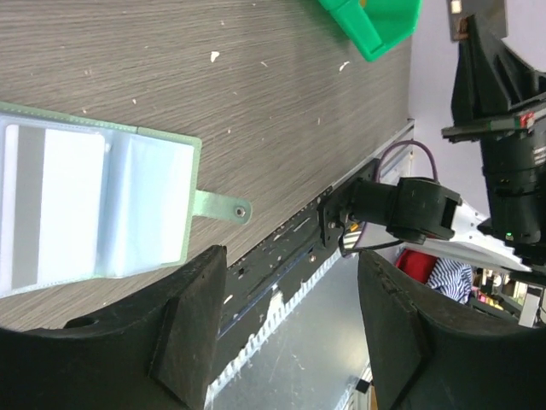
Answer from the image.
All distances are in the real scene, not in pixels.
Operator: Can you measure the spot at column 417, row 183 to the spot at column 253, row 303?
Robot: 26.5 cm
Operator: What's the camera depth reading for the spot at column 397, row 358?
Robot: 8.7 cm
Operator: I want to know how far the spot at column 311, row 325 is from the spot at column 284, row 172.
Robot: 25.6 cm
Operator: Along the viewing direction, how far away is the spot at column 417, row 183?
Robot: 48.2 cm
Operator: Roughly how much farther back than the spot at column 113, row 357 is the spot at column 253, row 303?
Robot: 35.1 cm
